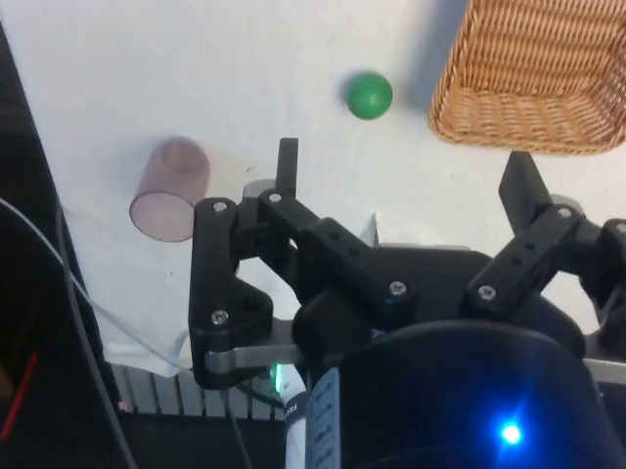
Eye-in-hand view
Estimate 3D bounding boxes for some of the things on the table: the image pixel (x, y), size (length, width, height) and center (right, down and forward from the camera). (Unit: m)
green ball: [370, 95], [0.039, 0.036, 0.040], [0.053, -0.136, 0.569] m
purple translucent cup: [174, 179], [0.063, 0.060, 0.102], [-0.143, -0.054, 0.613] m

